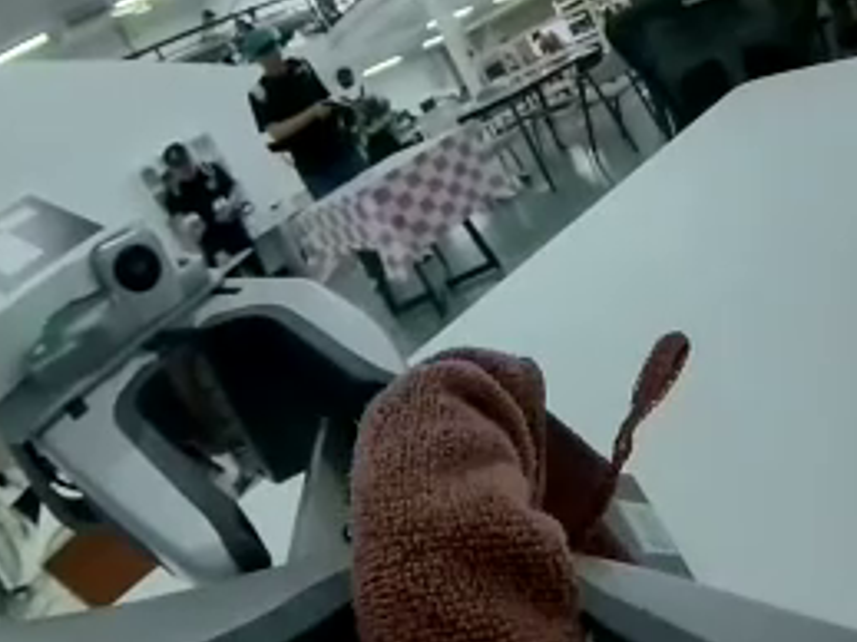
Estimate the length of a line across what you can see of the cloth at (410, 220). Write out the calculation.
Real size ≈ 38.5 cm
Edge pixels: (377, 166), (428, 250)
Size in the image = √((428 − 377)² + (250 − 166)²) = 98 px
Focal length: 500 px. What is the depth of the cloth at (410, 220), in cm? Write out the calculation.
Depth = focal length × real size ÷ size in the image = 500 × 38.5 ÷ 98 = 196.4 cm
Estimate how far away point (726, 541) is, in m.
0.18
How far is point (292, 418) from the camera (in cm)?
18.6
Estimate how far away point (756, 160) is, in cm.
47.3
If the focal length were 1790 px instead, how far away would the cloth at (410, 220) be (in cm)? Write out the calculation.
Depth = focal length × real size ÷ size in the image = 1790 × 38.5 ÷ 98 = 703.2 cm
